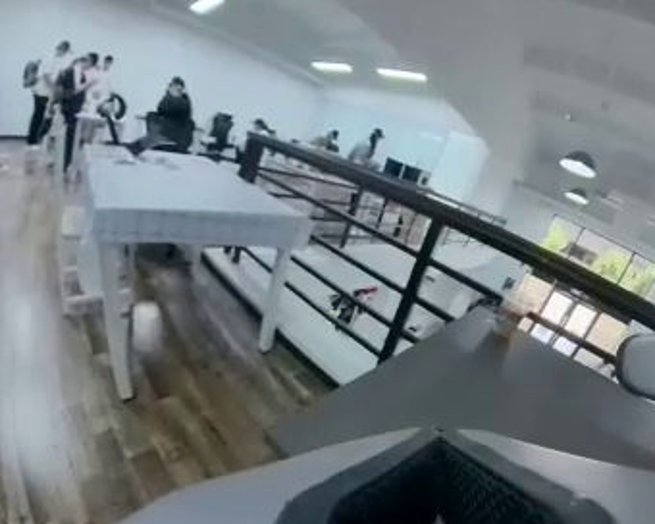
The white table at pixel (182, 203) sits 41 in from the camera.
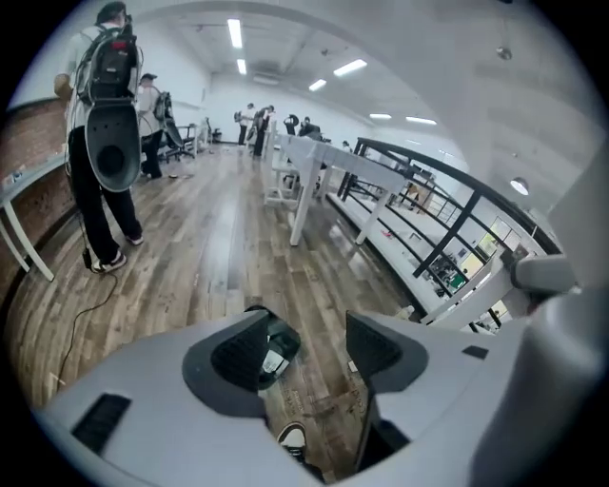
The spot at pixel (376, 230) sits 63 in from the camera.
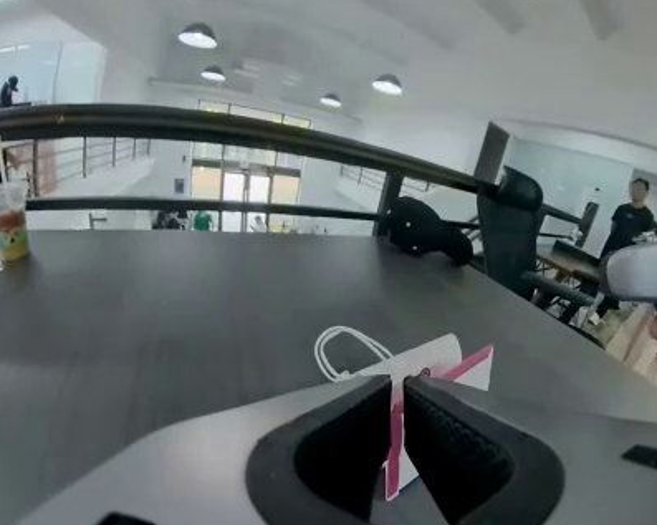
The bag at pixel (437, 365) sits 8 in from the camera.
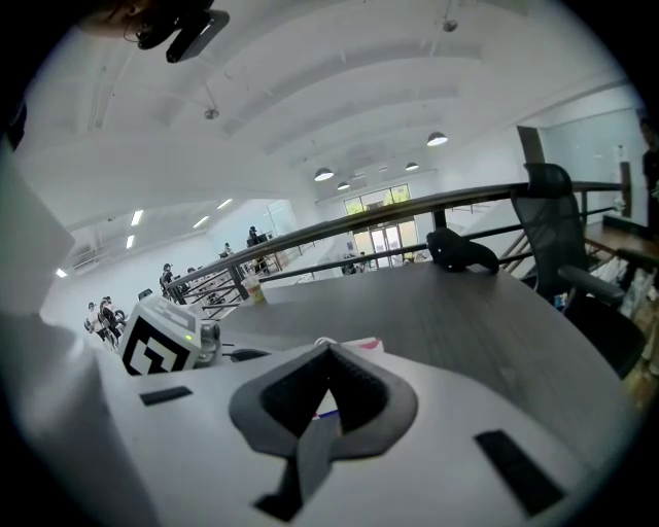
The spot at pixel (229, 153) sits 108 in from the camera.
